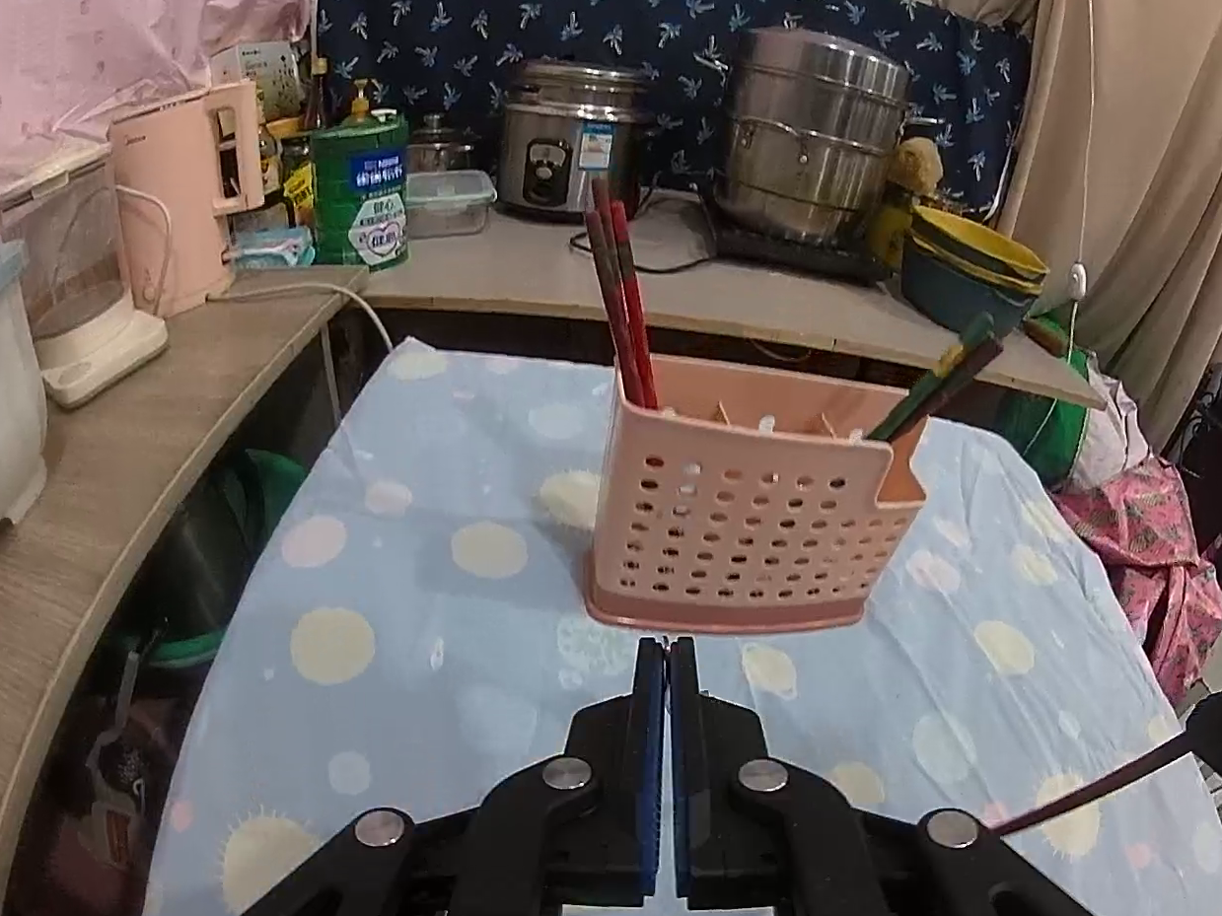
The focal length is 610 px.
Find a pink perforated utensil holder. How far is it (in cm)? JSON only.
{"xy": [744, 512], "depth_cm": 30.5}
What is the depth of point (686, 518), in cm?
30.6
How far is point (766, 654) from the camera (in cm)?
35.4
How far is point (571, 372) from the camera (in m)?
0.56
